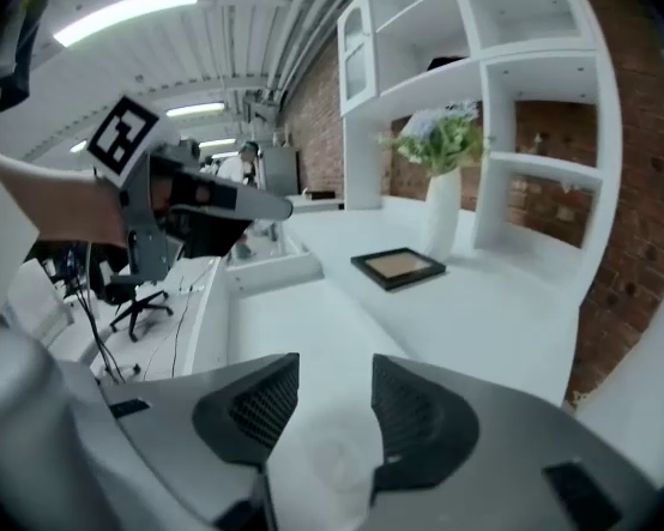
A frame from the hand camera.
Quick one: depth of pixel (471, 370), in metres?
0.14 m.
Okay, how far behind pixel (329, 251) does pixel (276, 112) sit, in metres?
2.57 m.
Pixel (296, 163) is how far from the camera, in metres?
2.62 m.
